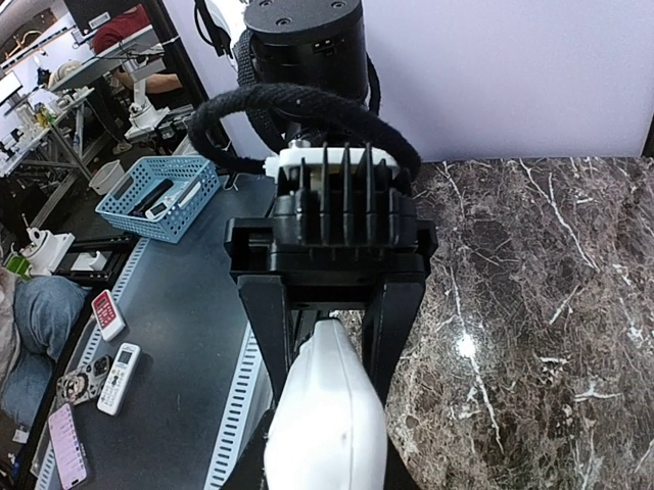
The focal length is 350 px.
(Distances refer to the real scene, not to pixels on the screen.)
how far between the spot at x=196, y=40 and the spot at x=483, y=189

~0.623 m.

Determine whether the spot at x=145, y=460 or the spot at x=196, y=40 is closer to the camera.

The spot at x=145, y=460.

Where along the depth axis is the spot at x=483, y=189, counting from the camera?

~0.586 m.

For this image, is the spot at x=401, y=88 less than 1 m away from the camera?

Yep.

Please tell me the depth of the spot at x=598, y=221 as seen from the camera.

~0.468 m.

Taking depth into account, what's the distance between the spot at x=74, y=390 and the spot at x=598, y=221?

~1.001 m.

